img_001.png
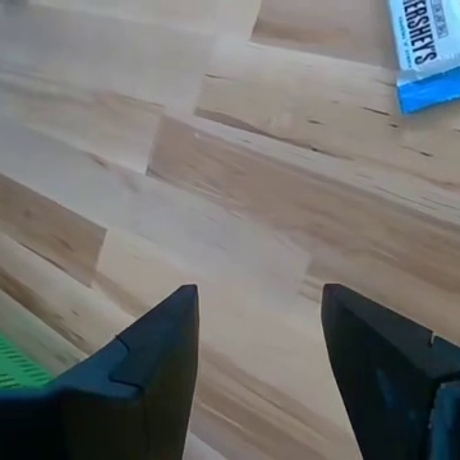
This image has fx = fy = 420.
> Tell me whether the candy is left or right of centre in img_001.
right
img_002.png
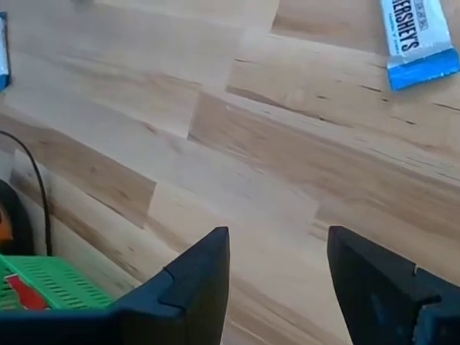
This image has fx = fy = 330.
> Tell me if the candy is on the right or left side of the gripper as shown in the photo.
right
